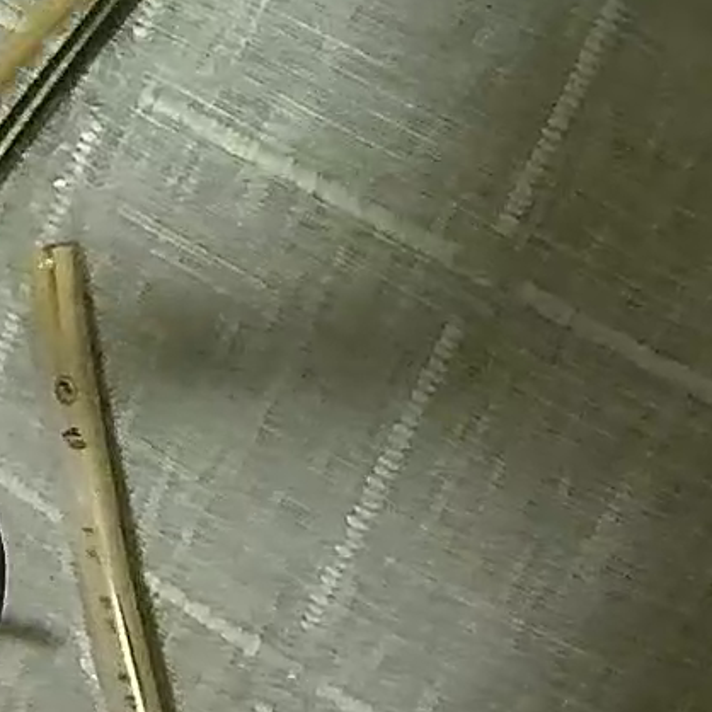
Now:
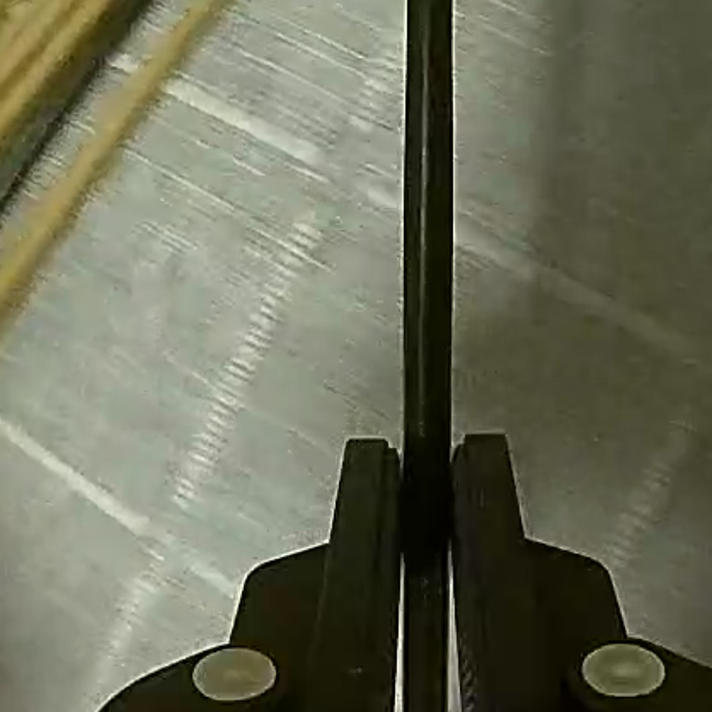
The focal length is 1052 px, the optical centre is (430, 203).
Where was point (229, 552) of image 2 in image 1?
[24, 459]
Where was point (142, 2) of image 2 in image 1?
out of view
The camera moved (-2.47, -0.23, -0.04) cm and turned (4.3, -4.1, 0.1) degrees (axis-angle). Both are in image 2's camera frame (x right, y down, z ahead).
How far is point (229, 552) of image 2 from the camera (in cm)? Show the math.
Same point in image 1: (24, 459)
Lens distortion: too large to triangulate
Depth by eye ≈ 17.4 cm
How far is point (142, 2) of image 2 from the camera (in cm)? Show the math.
Same point in image 1: out of view, so can't triangulate
Depth by eye ≈ 19.0 cm
